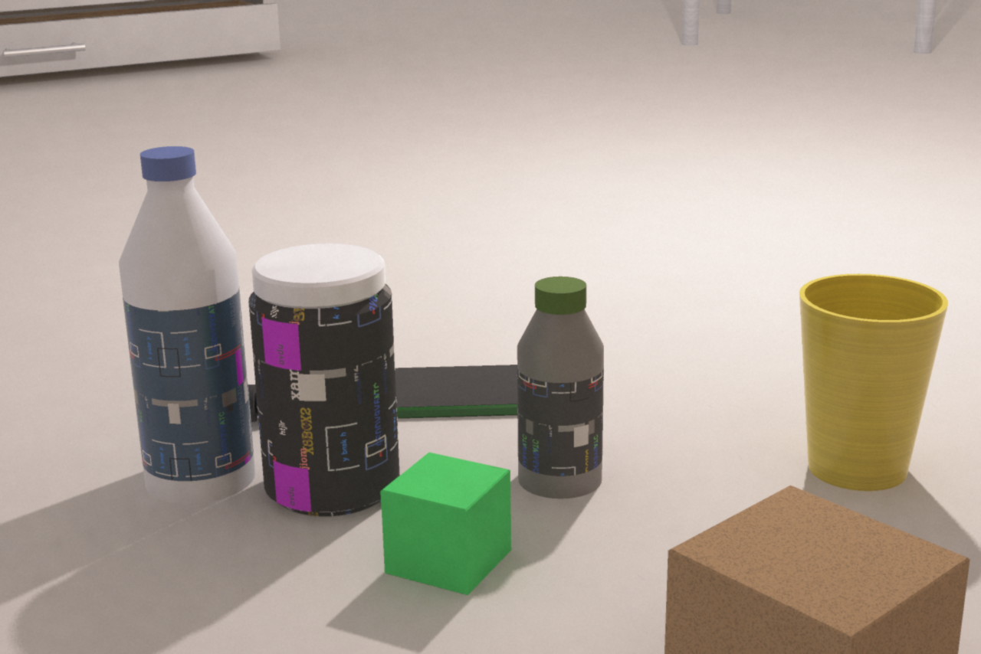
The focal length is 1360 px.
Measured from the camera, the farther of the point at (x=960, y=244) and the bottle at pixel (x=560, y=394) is the point at (x=960, y=244).
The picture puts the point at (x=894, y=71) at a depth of 81 inches.
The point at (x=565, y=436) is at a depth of 31 inches.
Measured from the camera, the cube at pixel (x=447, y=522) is 28 inches away.
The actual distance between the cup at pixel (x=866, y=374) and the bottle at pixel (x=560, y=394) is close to 7 inches.
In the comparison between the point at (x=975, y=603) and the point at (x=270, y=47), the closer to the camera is the point at (x=975, y=603).
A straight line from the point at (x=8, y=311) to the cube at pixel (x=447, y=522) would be 23 inches long.
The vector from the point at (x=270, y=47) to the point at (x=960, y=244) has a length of 51 inches.
